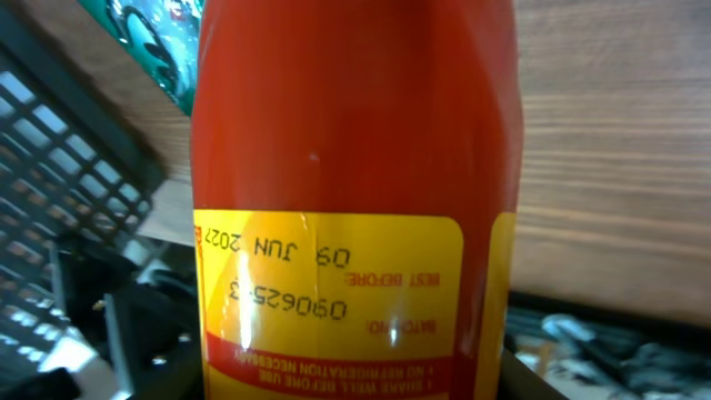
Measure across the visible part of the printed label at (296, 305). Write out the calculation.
Real size ≈ 4.6 cm
Endpoints: (201, 305), (456, 305)
Size in pixels = 456 - 201 = 255 px
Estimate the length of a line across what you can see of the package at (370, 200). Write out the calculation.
Real size ≈ 6.0 cm
Endpoints: (194, 200), (516, 200)
Size in pixels = 516 - 194 = 322 px
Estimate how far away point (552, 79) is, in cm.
19.5
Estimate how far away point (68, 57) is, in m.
0.354
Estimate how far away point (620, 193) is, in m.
0.231
